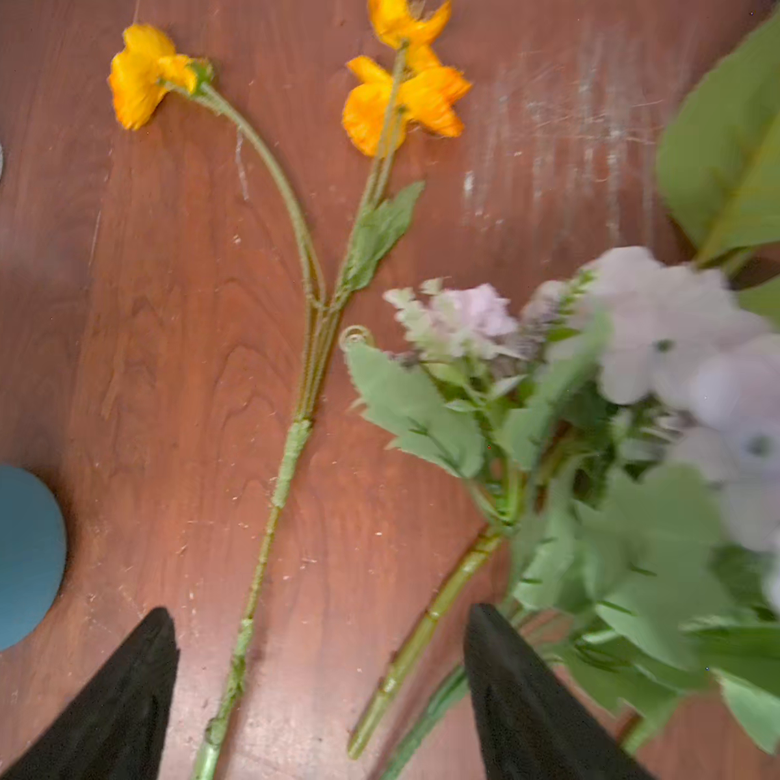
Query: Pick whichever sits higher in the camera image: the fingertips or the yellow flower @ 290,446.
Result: The yellow flower @ 290,446 is higher in the camera image.
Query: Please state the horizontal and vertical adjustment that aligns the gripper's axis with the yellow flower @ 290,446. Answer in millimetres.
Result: Move 20 mm to the left and 46 mm down.
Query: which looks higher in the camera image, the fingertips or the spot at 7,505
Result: In the camera image, the spot at 7,505 appears higher than the fingertips.
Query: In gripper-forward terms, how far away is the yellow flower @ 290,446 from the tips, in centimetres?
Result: Something like 13.5 cm.
